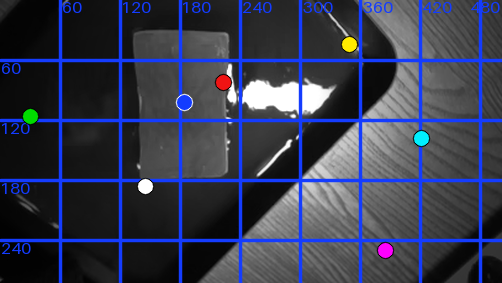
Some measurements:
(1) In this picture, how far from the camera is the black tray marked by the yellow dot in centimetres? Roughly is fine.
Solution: I'd estimate 28 centimetres.
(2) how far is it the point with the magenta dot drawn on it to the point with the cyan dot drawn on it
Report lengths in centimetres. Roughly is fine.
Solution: Roughly 10 centimetres.
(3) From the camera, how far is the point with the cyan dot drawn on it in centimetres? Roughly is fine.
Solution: That's 31 centimetres.
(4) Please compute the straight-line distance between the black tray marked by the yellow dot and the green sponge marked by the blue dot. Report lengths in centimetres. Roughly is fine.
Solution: The distance is about 13 centimetres.
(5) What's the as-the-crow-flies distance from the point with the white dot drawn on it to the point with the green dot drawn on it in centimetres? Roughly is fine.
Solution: roughly 9 centimetres
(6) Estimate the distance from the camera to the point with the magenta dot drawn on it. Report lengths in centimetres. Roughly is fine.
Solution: 33 centimetres from the camera.
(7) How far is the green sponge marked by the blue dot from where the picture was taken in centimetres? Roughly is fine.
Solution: That's 25 centimetres.
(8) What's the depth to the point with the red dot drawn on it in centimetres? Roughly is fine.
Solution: Roughly 25 centimetres from the viewpoint.
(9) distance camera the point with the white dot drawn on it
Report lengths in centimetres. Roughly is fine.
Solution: I'd say 29 centimetres.
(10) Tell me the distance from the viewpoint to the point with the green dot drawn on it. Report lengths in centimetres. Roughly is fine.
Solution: Depth: 27 centimetres.
